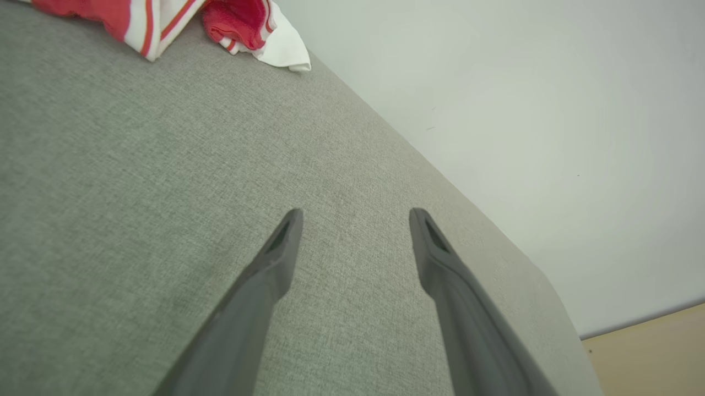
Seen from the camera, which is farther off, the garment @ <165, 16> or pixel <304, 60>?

pixel <304, 60>

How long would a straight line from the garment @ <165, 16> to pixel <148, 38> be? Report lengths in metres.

roughly 0.030 metres

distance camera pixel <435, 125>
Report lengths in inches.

roughly 25.4 inches

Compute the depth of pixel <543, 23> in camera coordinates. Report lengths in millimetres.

roughly 502 millimetres

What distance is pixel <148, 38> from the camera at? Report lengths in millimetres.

roughly 152 millimetres

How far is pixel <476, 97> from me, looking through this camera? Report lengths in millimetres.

roughly 597 millimetres

